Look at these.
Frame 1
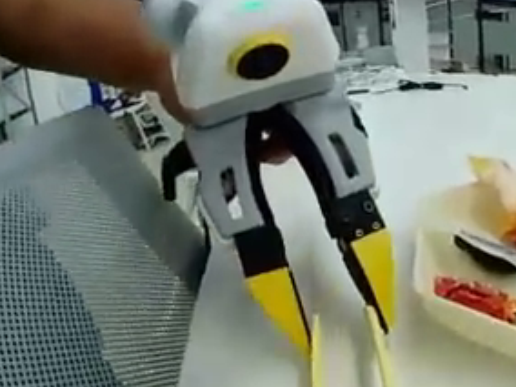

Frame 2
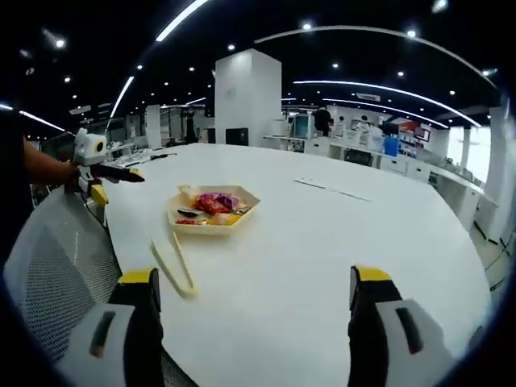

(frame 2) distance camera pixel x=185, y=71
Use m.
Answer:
3.329 meters.
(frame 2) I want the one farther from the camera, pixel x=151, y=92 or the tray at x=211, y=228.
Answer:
Pixel x=151, y=92.
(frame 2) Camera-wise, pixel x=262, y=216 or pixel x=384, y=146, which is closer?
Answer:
Pixel x=262, y=216.
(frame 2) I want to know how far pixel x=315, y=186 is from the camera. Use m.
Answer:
0.557 meters.
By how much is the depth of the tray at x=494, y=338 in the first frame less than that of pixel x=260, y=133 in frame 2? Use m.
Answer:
2.991 meters.
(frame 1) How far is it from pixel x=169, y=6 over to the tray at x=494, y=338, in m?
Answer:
0.206 meters.
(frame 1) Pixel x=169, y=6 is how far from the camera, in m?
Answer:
0.158 meters.
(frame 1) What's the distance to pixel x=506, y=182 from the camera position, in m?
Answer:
0.232 meters.
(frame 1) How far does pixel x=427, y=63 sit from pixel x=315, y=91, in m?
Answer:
6.203 meters.
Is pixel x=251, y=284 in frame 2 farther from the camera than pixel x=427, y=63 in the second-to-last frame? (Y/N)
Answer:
N.
